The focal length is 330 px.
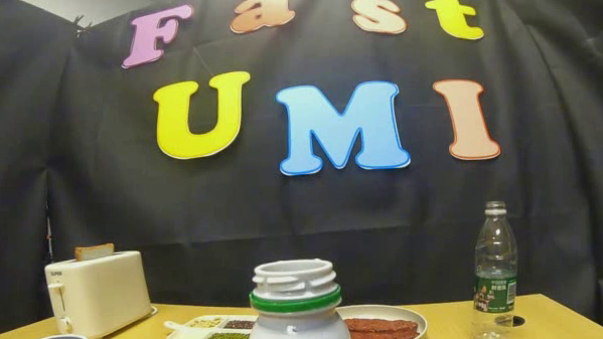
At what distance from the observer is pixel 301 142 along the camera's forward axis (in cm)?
95.8

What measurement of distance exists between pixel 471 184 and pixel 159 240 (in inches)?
37.88

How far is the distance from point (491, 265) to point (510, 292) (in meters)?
0.054

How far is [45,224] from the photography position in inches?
42.39

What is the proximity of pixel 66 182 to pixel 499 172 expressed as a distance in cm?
152.9

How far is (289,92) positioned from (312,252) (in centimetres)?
56.1

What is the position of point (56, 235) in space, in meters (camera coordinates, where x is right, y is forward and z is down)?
(-0.994, 1.050, 0.220)

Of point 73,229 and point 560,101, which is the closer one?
point 560,101

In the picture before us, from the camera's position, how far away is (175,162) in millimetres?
1017

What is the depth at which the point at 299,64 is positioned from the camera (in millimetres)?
1029

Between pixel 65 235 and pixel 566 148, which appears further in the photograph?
pixel 65 235

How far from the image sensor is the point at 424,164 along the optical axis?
890 millimetres

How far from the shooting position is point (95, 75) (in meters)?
1.202

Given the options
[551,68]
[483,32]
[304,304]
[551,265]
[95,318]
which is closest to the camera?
[304,304]

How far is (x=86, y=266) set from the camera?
0.528 m

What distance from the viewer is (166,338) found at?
495 millimetres

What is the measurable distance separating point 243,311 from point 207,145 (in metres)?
0.590

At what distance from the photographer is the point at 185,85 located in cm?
108.9

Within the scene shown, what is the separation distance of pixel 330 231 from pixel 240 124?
46.5 cm

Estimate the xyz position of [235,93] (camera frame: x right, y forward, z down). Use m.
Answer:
(-0.211, 1.040, -0.294)

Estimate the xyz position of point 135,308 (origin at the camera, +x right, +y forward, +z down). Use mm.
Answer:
(-390, 623, 336)

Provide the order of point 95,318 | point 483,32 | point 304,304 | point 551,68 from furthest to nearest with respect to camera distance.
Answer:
point 483,32
point 551,68
point 95,318
point 304,304

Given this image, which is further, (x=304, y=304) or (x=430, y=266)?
(x=430, y=266)
